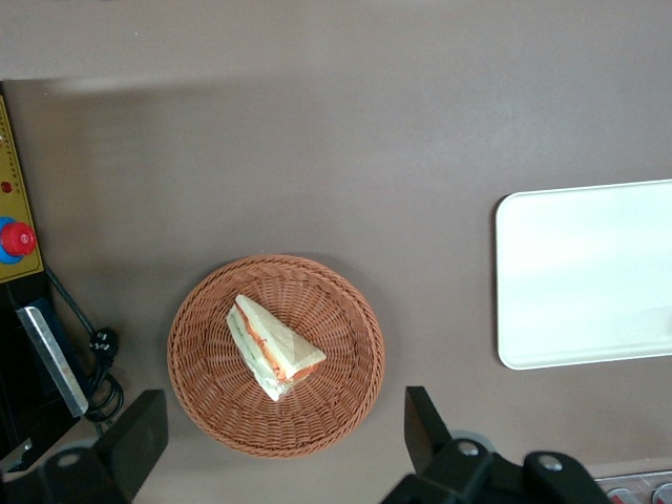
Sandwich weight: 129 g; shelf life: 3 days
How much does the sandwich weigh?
129 g
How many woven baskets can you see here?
There is one woven basket.
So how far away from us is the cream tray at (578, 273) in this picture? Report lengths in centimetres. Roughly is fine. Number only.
59
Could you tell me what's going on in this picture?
A wrapped sandwich wedge sits in a round wicker basket on a grey surface, with a whitish tray to the right, a yellow panel with a red button to the left, and black gripper parts along the bottom edge.
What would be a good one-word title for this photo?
Lunch
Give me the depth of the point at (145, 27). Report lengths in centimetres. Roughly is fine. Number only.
53
